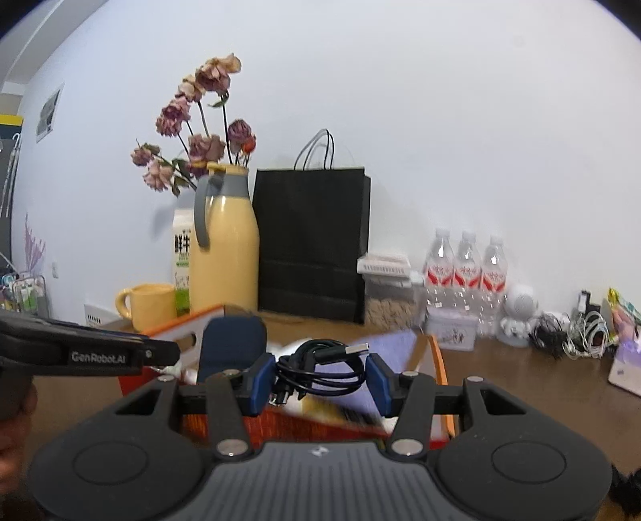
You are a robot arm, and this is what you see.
Depth-wise, how much farther is pixel (539,387) than pixel (202,360)? In millimeters, please.
Roughly 65 mm farther from the camera.

Tell me which of pixel (78,316) and pixel (452,308) is more distant from the lens.
That would be pixel (78,316).

For this image, determine the depth of pixel (234,137). In millimeters, please.
That's 522 mm.

is pixel (295,326) further away than 200 mm from cam
Write 1 for yes and 0 for no.
1

Along the viewing direction, how far away is pixel (234,417)? In millimeters, please.
I'd estimate 68 mm.

how far is it pixel (539,387) to pixel (202,360)
In millimeters, please.
~477 mm

Can you measure pixel (234,137) to pixel (295,326)? In millimeters, please.
It comes to 393 mm.

